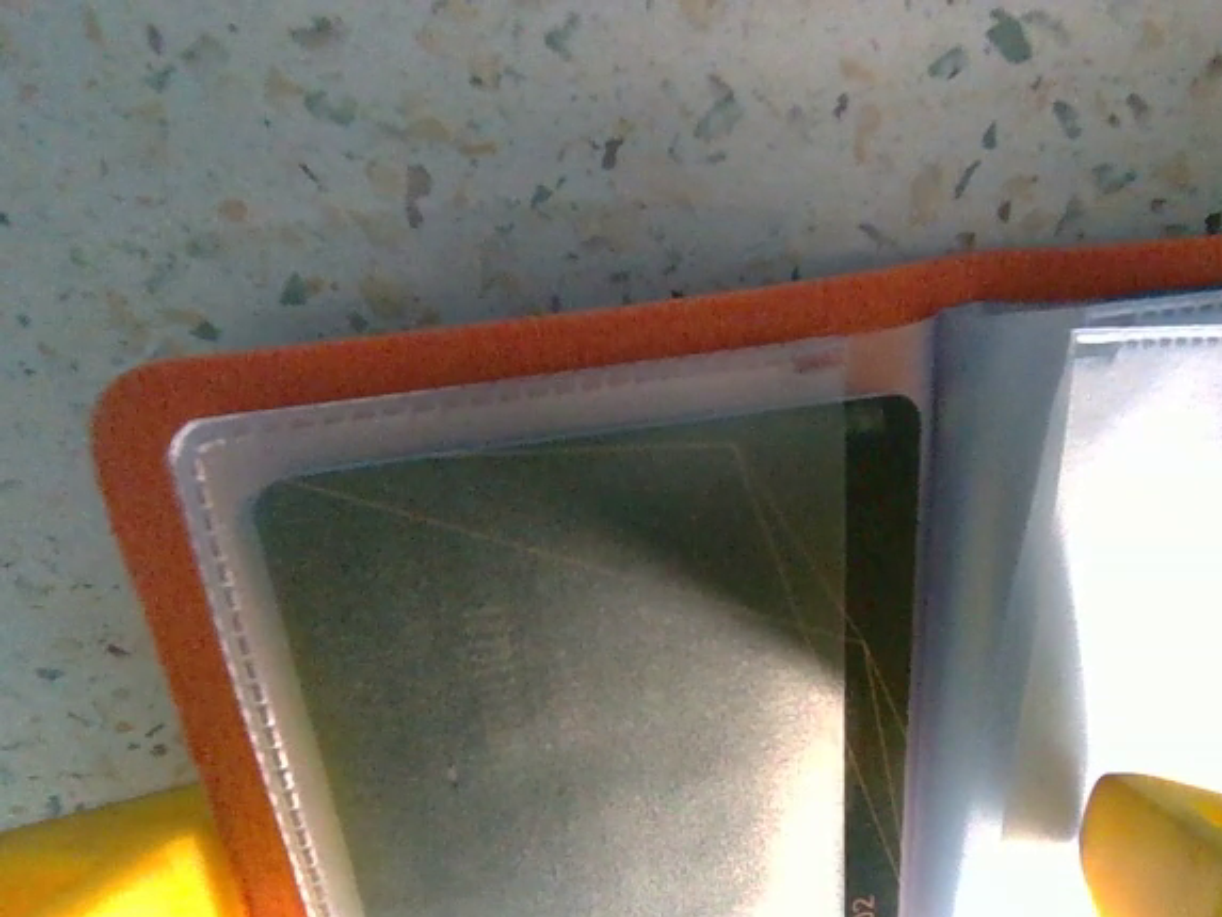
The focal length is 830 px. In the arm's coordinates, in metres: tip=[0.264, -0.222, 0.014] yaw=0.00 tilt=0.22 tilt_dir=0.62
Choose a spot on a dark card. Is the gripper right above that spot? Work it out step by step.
Dark card: pixel (576, 702)
Going straight down, the gripper lands at: (693, 815)
Gap right in the picture ≈ -0.012 m
Gap up in the picture ≈ 0.020 m
Picture right, in the arm's axes = (cos(yaw), sin(yaw)) = (cos(0.00), sin(0.00)) = (1.000, 0.000)
Picture up, in the arm's axes = (-sin(yaw), cos(yaw)) = (0.000, 1.000)
Move = gap right × picture right + gap up × picture up = -0.012 × (1.000, 0.000) + 0.020 × (0.000, 1.000) = (-0.012, 0.020) m
New position = tip + move = (0.264, -0.222) + (-0.012, 0.020) = (0.252, -0.202) m
Length of the move = √((-0.012)² + 0.020²) = 0.023 m
Lined up (within 0.02 m)? 0.023 ≥ 0.02, so no
